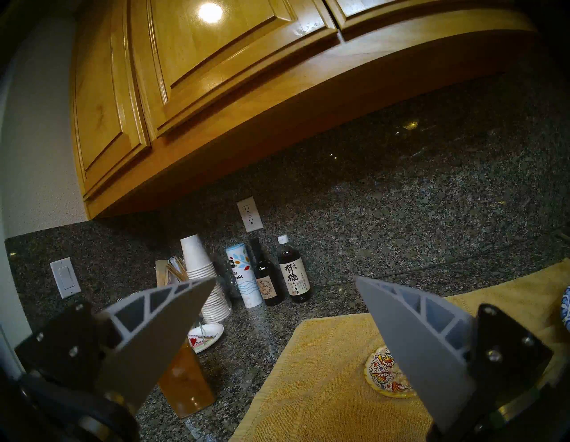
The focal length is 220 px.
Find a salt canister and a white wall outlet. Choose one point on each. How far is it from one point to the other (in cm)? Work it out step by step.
Salt canister: pixel (240, 263), depth ≈ 70.1 cm
White wall outlet: pixel (248, 211), depth ≈ 73.6 cm
Difference across the image ≈ 17.3 cm
Depth difference = 73.6 − 70.1 = 3.5 cm
Total distance = √(difference across the image² + depth difference²) = √(17.3² + 3.5²) = 17.7 cm
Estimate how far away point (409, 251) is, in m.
0.581
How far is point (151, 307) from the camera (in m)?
0.073
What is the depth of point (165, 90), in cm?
41.4
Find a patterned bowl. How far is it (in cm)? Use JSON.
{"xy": [384, 376], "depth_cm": 27.4}
